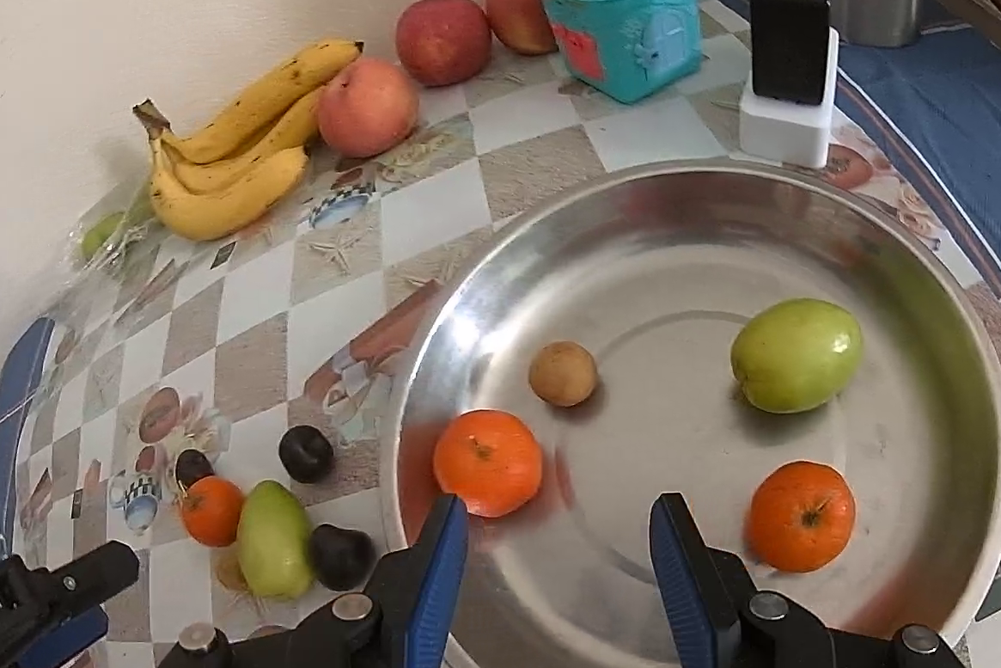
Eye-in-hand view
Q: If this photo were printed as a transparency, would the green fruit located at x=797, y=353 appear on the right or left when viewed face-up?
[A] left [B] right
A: [B]
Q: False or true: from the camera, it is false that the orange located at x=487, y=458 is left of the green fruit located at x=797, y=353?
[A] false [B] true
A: [A]
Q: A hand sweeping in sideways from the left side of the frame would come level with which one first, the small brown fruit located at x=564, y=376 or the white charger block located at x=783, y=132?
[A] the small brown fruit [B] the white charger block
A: [A]
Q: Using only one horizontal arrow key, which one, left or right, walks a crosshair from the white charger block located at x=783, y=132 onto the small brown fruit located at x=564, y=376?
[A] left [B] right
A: [A]
